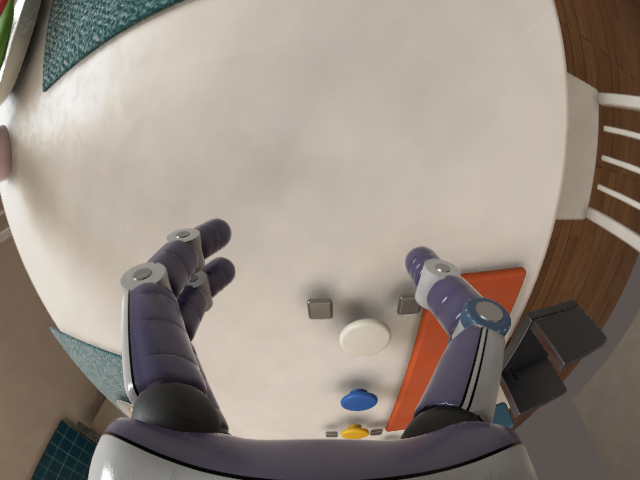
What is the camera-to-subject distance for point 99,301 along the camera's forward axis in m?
0.260

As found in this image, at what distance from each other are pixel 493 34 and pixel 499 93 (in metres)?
0.054

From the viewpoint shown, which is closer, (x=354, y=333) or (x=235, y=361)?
(x=354, y=333)

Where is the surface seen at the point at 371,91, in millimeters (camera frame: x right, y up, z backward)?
(36, 104, -149)

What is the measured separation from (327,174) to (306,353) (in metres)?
0.199

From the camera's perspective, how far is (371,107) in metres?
0.154

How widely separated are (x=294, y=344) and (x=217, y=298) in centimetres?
9.8

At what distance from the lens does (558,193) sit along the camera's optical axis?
0.167 m

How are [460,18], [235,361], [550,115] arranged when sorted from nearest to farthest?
[460,18] → [550,115] → [235,361]

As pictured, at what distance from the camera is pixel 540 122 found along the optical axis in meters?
0.141

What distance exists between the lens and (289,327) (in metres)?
0.246

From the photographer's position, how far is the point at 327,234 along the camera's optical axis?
19.8 cm

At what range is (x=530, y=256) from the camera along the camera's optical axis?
19.9 centimetres

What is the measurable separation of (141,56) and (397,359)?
1.360 feet

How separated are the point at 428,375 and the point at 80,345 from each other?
679 millimetres

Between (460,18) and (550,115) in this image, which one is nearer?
(460,18)

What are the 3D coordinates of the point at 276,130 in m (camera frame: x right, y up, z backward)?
(-0.031, 0.079, -0.164)

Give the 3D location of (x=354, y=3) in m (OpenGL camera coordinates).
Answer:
(0.025, 0.170, -0.118)

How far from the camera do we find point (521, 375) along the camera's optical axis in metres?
0.250

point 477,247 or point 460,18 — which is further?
point 477,247

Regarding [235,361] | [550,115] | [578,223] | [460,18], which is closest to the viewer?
[460,18]

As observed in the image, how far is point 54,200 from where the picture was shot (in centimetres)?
19.2

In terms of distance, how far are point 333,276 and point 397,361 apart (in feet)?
0.499
